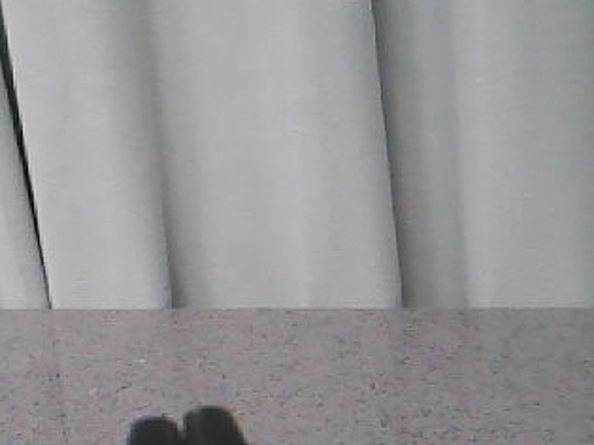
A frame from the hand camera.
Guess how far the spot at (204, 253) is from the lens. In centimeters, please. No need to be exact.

Approximately 69 centimeters.

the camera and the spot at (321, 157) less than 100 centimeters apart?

yep

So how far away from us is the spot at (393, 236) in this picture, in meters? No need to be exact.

0.65 meters.

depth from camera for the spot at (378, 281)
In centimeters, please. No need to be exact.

Estimated at 66 centimeters.

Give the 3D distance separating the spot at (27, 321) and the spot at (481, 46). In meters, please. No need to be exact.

Best guess: 0.37 meters.

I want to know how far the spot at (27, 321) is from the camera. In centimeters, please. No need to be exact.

I'd say 67 centimeters.

